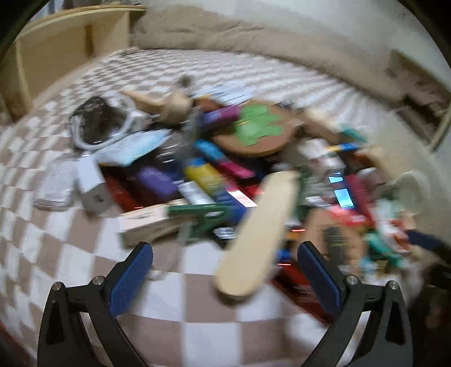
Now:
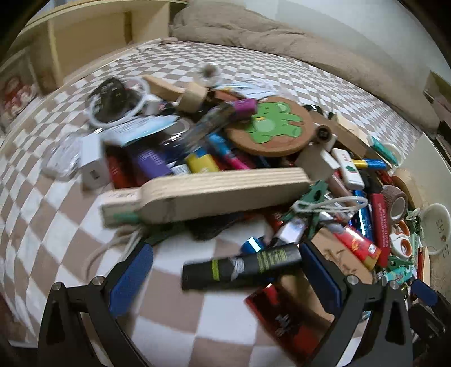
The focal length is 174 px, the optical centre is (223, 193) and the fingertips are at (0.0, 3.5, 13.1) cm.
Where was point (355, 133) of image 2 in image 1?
[327, 122]
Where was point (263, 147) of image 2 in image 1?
[253, 149]
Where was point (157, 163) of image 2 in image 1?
[161, 178]
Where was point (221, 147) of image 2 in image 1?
[212, 154]
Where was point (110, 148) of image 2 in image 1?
[106, 169]
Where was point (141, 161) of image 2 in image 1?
[143, 179]
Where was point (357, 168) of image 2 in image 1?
[335, 153]
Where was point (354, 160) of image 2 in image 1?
[331, 146]
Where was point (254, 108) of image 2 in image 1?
[237, 114]
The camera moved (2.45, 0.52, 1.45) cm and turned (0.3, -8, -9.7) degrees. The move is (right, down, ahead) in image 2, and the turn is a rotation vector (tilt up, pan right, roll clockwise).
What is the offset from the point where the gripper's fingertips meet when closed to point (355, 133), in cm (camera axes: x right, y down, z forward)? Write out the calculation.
In image 1: (327, 122)
Lens distortion: too large to triangulate
Depth ~ 17.5 cm
Right of the camera ~ 17.8 cm
Down from the camera ~ -8.1 cm
Offset = (right, down, depth) - fingertips = (17.8, -8.1, 17.5) - (0.0, 3.5, 13.1) = (17.8, -11.6, 4.4) cm
Between the fingers? no
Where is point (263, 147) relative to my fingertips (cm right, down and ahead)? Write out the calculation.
In image 1: (253, 149)
Lens distortion: small
With the camera's turn undone = (253, 149) rotated by (-0.3, 8, 9.7) degrees = (286, 156)
Parallax in x = 286 - 263 = 23 px
Pixels from centre = 286 - 223 = 63 px
Depth = (focal length * move right - pixels from centre * move ahead) / parallax = (174 * 2.45 - 63 * 1.45) / 23 = (426.3 - 91.35) / 23 = 334.95 / 23 = 14.6 cm
Right of the camera ~ 3.5 cm
Down from the camera ~ -4.1 cm
Offset = (right, down, depth) - fingertips = (3.5, -4.1, 14.6) - (0.0, 3.5, 13.1) = (3.5, -7.6, 1.5) cm
Between the fingers? no
